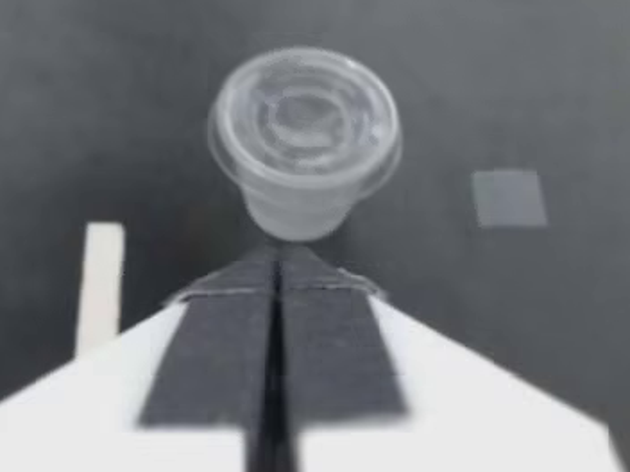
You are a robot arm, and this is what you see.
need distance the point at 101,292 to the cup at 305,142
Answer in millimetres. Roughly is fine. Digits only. 61
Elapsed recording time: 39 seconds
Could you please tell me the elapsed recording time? The elapsed recording time is 39 seconds.
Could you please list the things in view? Lidded plastic cup, pale strip, grey square, gripper fingers
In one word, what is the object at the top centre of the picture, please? Cup
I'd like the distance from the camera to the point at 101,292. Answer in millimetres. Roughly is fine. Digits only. 272
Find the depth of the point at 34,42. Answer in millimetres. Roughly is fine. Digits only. 314
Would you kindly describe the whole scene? A gripper with dark-padded white fingers reaches over a dark grey surface towards a translucent container with a clear lid. A pale, narrow strip lies on the left, and a small lighter grey square is on the right. The image is somewhat blurry.
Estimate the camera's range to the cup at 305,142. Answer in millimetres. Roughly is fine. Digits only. 262
